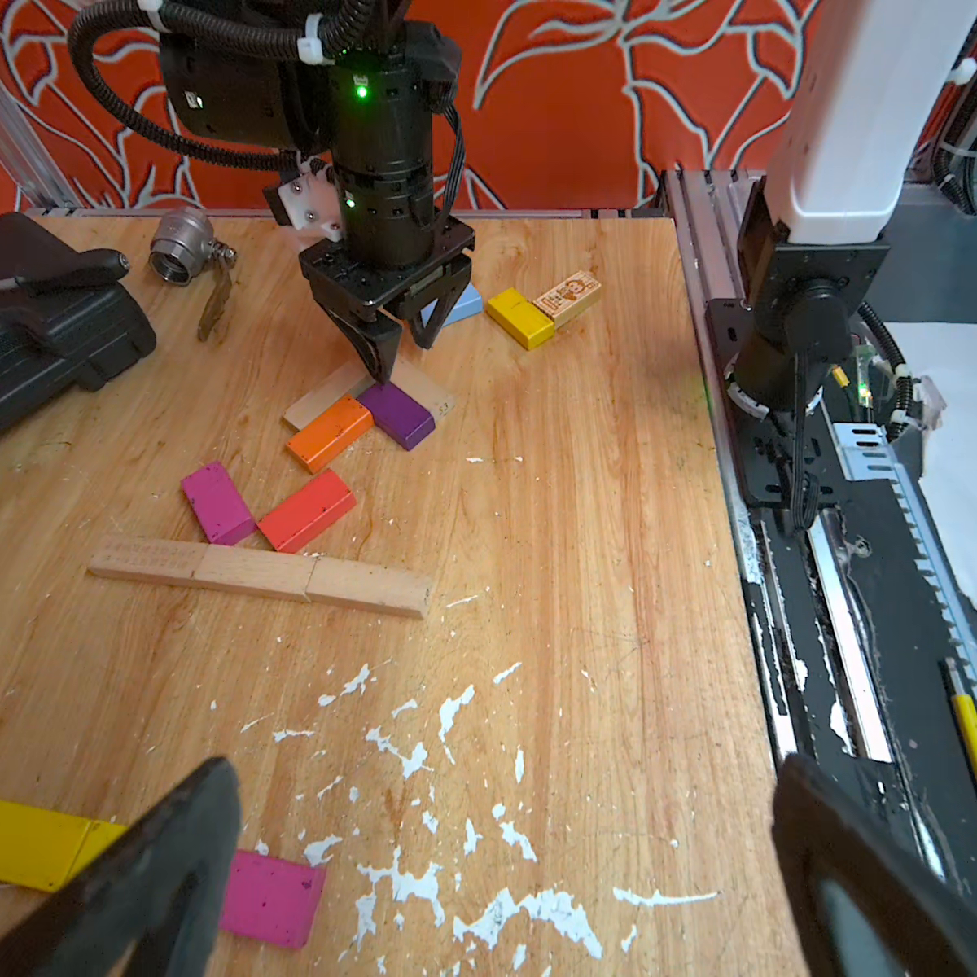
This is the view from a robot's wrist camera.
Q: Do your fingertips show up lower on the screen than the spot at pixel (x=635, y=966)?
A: nope
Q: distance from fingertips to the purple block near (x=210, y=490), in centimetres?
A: 36.3cm
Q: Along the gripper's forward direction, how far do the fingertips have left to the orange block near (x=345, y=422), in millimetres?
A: 328mm
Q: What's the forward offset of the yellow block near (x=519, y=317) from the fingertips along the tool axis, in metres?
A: 0.418m
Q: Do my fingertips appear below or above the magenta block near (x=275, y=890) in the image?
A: above
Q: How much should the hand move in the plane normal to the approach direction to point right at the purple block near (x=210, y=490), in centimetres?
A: 20.9cm to the left; 9.9cm down
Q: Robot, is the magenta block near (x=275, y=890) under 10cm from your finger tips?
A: nope
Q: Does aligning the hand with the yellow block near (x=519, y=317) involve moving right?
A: yep
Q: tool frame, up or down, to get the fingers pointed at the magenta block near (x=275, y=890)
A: down
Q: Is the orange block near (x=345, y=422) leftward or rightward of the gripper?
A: left
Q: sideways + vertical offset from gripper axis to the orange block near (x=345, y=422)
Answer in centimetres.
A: 12.1cm to the left; 7.0cm down
